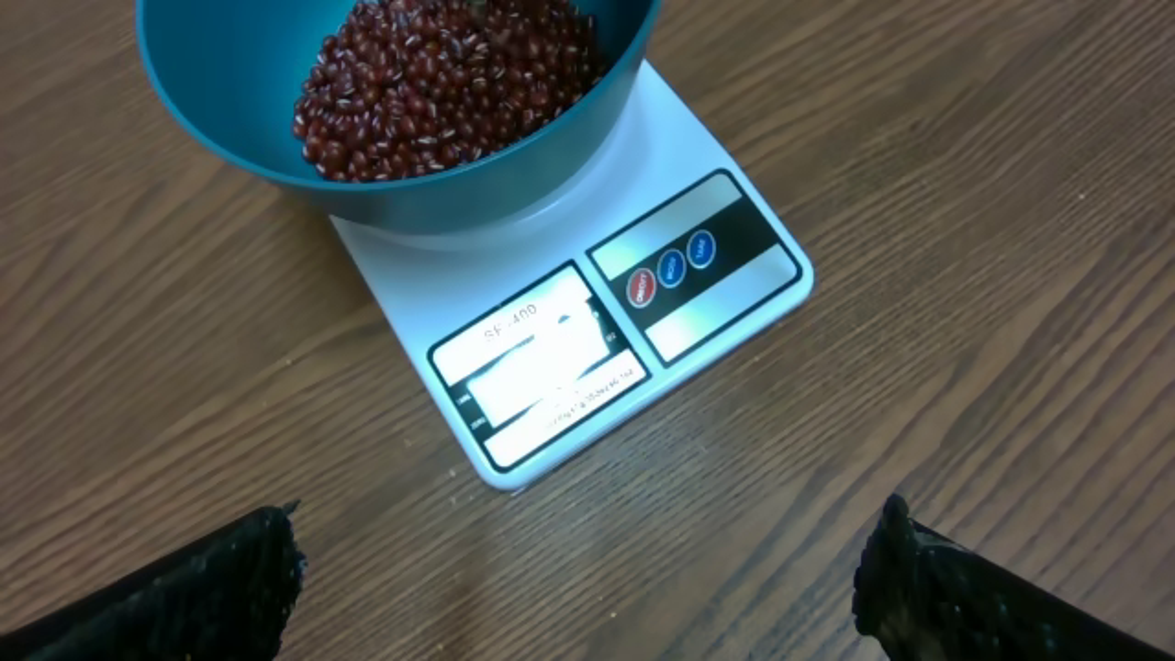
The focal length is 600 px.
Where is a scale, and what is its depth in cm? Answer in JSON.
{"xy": [564, 309], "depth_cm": 23.2}
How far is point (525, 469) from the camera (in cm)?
21.8
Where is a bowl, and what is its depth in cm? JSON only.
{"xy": [230, 48], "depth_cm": 21.2}
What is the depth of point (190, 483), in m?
0.24
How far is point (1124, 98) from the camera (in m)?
0.27
